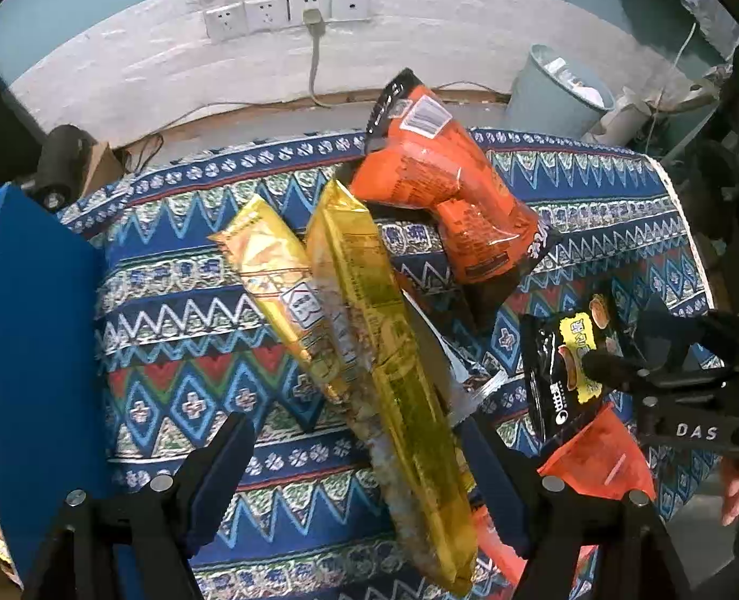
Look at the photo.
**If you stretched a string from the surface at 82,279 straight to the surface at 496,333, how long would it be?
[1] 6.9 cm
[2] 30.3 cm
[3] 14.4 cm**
2

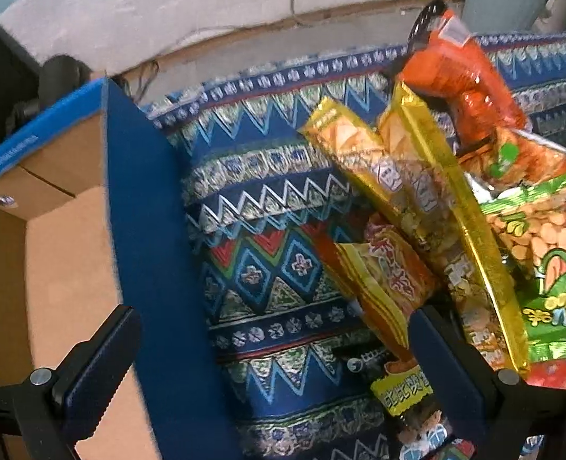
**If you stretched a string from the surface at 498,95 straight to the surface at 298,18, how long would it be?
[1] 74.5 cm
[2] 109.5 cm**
1

